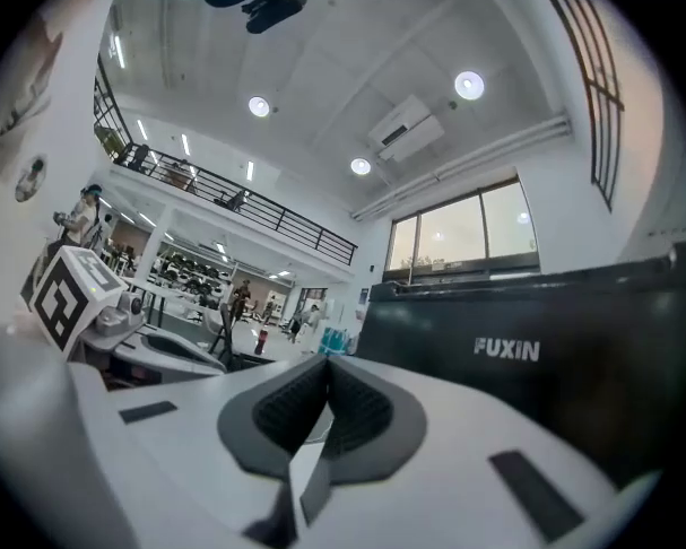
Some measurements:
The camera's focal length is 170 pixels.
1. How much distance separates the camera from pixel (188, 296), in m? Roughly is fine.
The depth is 3.2 meters.
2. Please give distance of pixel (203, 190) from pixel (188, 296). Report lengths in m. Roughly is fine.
I get 3.1 meters.
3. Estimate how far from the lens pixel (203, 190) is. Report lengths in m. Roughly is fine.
The camera is 3.8 meters from pixel (203, 190).
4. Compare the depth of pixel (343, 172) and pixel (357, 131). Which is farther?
Pixel (343, 172) is further.
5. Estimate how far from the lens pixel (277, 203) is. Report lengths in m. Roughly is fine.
4.5 meters or so.
